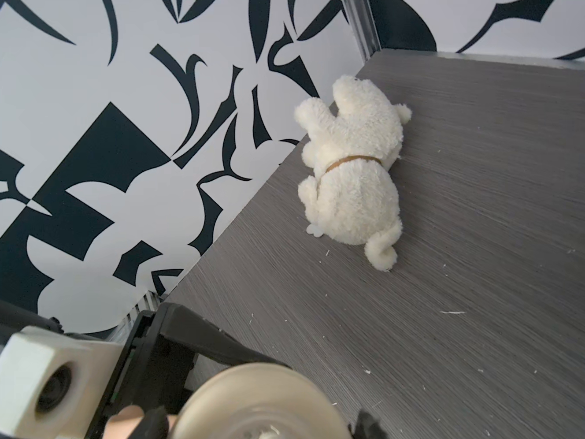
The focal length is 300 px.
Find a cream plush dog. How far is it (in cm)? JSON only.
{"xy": [350, 195], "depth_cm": 37.5}
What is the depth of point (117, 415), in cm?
16.6
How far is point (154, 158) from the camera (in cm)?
57.4
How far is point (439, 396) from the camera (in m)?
0.312
